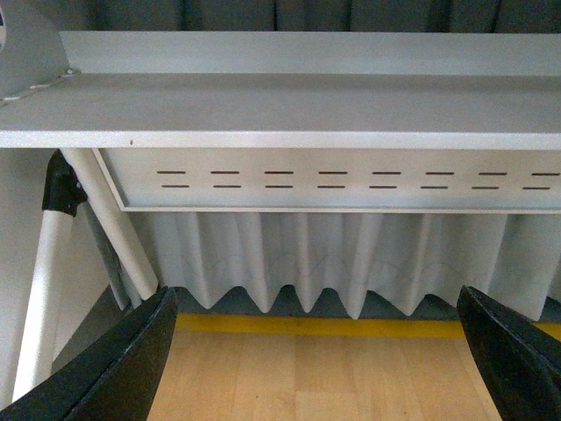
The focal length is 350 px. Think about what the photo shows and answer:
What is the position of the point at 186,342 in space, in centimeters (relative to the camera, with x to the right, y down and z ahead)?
(-21.1, 28.5, 78.5)

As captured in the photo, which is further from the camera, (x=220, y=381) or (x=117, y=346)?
(x=220, y=381)

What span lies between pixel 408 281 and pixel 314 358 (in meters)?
0.257

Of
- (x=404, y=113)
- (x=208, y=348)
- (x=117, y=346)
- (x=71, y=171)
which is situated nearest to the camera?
(x=117, y=346)

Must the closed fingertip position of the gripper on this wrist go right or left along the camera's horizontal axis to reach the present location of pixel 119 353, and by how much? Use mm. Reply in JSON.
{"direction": "left", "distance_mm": 42}

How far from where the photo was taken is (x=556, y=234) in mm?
630

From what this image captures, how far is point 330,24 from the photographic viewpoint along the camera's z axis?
1.745ft

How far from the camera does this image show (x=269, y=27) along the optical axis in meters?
0.535

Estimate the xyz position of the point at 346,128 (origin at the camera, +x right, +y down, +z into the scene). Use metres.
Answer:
(0.069, -0.090, 0.362)

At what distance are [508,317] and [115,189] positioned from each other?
55.7 centimetres

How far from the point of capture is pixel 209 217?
0.694 m

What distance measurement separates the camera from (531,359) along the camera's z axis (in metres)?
0.073

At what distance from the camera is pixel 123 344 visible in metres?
0.075

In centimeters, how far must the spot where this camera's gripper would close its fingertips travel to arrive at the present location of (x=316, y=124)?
29.2

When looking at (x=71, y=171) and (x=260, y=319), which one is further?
(x=260, y=319)

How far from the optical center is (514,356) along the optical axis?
0.254 ft

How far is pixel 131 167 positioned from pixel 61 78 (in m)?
0.154

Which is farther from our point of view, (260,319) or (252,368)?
(260,319)

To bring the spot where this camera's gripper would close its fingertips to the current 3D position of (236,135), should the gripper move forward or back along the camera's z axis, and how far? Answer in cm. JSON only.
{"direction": "forward", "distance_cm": 25.1}

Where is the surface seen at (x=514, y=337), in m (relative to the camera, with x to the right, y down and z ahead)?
(0.052, 0.027, 0.077)

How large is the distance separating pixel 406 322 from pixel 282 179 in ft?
1.673

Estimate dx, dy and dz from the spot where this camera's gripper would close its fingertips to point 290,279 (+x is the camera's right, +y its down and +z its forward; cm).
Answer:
(1.4, 11.8, 66.7)

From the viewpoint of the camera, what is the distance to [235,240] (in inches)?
28.81

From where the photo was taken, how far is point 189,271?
29.01 inches

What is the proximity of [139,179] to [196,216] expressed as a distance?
0.146 meters

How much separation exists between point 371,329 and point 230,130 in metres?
0.633

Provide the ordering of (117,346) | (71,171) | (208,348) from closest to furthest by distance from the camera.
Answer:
(117,346), (71,171), (208,348)
